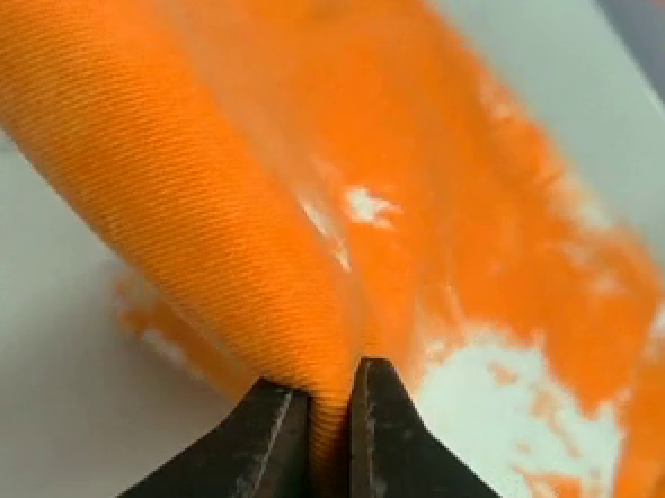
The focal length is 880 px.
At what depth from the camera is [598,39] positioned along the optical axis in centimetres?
87.2

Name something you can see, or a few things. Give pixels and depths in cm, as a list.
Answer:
- trousers (224, 149): 12.8 cm

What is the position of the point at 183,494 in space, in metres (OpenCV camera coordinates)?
(-0.015, 0.024, 0.087)

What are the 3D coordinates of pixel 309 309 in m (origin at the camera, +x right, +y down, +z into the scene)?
(-0.003, 0.009, 0.125)

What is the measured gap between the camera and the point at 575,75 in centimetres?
83.0

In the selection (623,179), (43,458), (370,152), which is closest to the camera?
(370,152)

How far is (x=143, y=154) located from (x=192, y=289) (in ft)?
0.066

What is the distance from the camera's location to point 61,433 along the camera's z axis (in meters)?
0.481

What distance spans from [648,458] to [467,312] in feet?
0.247

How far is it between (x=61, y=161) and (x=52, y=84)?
11 millimetres

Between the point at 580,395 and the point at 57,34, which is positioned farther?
the point at 580,395

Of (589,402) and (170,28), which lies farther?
(589,402)

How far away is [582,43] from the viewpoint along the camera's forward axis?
0.857m

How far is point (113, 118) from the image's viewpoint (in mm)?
125

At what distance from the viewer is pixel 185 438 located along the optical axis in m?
0.511

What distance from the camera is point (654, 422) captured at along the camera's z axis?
0.863 ft

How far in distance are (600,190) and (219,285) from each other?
0.706 meters

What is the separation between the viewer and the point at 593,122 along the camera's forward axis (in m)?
0.815
